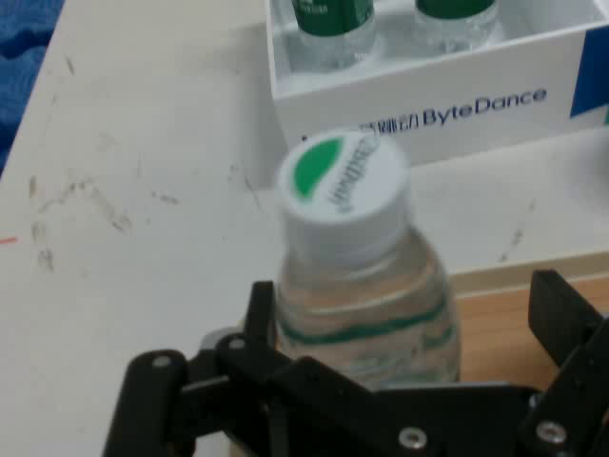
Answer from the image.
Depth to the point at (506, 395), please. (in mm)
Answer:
116
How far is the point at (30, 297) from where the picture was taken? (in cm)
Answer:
37.8
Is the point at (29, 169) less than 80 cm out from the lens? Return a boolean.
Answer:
true
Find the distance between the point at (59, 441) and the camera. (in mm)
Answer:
311
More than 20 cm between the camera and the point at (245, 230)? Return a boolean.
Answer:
true
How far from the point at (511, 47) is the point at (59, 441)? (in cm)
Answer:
32.6
